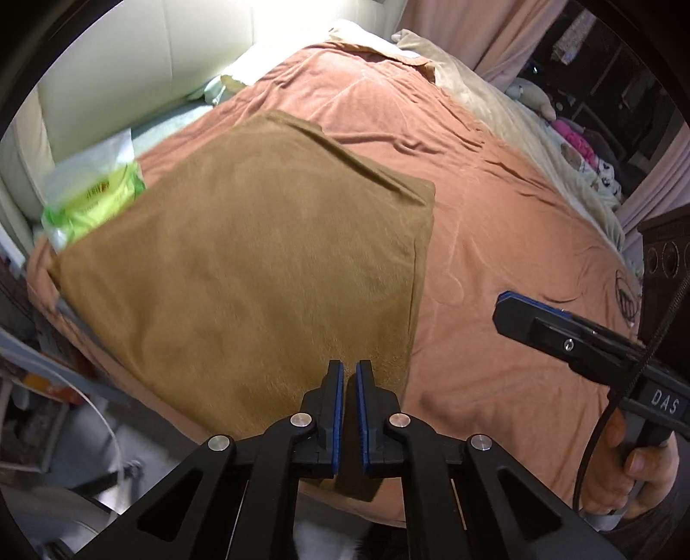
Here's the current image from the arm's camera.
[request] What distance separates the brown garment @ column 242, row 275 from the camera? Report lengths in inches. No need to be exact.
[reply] 6 inches
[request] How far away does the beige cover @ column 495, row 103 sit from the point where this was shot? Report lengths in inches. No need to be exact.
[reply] 28 inches
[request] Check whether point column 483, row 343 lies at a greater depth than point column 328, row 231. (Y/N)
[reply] Y
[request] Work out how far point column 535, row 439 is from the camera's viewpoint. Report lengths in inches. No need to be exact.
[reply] 9 inches
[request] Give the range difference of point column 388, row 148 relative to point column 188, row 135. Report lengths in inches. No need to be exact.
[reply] 5 inches
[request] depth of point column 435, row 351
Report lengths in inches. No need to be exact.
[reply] 10 inches
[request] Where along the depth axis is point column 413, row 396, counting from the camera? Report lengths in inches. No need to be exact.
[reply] 8 inches
